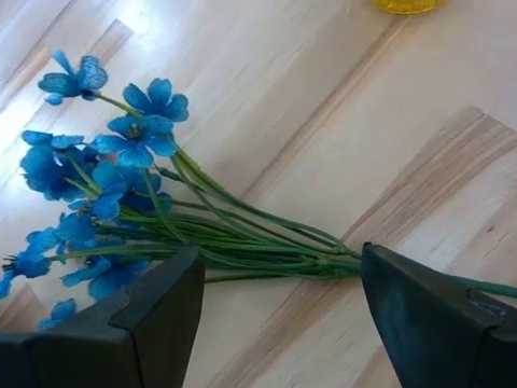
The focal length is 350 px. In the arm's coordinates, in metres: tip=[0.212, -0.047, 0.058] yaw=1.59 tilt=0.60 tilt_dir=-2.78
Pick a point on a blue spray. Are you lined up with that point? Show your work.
Blue spray: at (100, 205)
Spot straight below the gripper: (304, 263)
Error right in the picture ≈ -0.094 m
Error up in the picture ≈ 0.028 m
Picture right, in the arm's axes = (cos(yaw), sin(yaw)) = (cos(1.59), sin(1.59)) = (-0.019, 1.000)
Picture up, in the arm's axes = (-sin(yaw), cos(yaw)) = (-1.000, -0.019)
Move = error right * picture right + error up * picture up = -0.094 * (-0.019, 1.000) + 0.028 * (-1.000, -0.019) = (-0.026, -0.095) m
Target = tip + move = (0.212, -0.047) + (-0.026, -0.095) = (0.186, -0.142) m
Length of the move = sqrt((-0.026)^2 + (-0.095)^2) = 0.098 m
Lined up (within 0.02 m)? 0.098 >= 0.02, so no
